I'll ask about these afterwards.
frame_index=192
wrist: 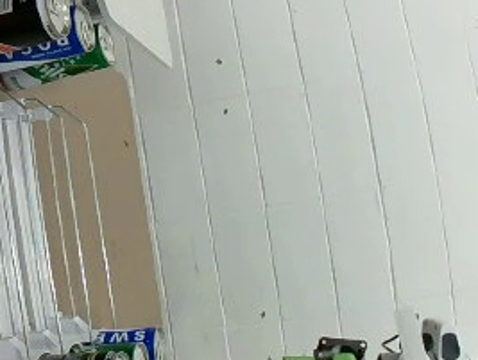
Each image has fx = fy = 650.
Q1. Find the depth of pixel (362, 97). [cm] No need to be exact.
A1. 211

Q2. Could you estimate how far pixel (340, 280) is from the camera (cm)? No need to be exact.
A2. 210

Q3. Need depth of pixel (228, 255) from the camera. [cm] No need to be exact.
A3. 215

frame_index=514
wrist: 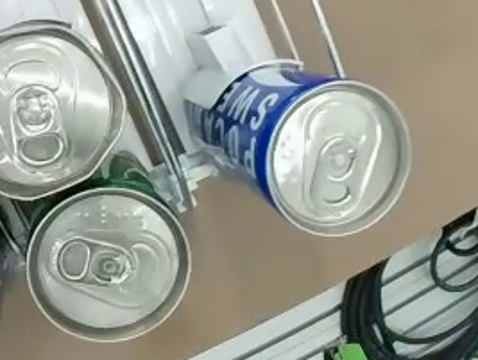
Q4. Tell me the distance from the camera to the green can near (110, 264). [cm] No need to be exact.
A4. 19

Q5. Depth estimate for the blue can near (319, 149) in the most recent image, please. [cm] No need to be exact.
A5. 21

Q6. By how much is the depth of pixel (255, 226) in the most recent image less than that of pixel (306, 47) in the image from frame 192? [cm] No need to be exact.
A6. 178

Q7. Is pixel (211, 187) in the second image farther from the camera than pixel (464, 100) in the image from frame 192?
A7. nope

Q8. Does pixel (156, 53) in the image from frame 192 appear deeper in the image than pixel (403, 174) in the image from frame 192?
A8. nope

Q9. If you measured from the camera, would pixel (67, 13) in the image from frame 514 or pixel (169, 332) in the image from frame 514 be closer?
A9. pixel (67, 13) in the image from frame 514

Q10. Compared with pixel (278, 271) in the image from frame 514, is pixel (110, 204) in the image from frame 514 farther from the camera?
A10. nope

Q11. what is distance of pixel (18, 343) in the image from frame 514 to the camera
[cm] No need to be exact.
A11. 34

